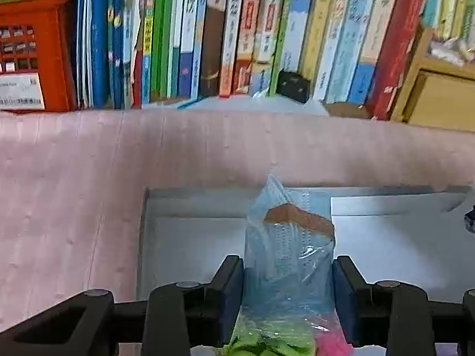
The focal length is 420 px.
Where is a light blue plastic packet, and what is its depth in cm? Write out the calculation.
Position in the image: (288, 255)
Opposite edges: (244, 255), (332, 262)
Size in pixels = √((332 − 244)² + (262 − 255)²) = 88 px
Physical size ≈ 3.0 cm
Distance = focal length × physical size ÷ size in pixels = 420 × 3.0 ÷ 88 = 14.3 cm
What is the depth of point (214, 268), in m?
0.30
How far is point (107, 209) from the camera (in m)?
0.32
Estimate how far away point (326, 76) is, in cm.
50.1
